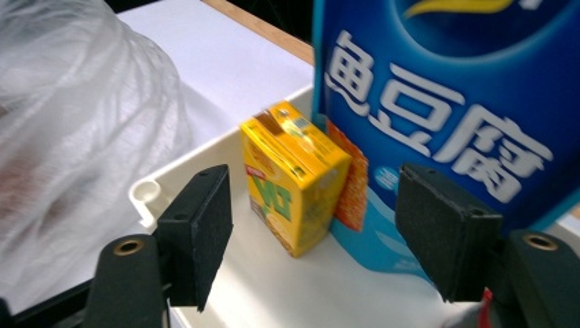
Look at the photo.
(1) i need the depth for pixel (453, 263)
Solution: approx. 7.3 cm
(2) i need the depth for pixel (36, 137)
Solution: approx. 17.4 cm
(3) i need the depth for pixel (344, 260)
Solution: approx. 25.1 cm
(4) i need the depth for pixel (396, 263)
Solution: approx. 22.1 cm
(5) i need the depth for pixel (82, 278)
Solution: approx. 23.4 cm
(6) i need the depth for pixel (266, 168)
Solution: approx. 19.5 cm
